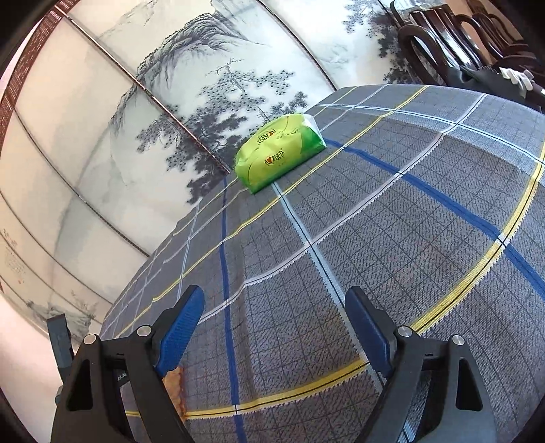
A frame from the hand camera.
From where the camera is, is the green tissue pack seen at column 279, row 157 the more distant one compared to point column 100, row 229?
No
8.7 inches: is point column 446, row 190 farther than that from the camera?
No
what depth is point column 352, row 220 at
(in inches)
~6.5 inches
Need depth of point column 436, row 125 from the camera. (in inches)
~6.1 inches
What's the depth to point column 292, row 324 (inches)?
~5.4 inches
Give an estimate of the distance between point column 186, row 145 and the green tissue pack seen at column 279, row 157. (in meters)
~0.455 meters
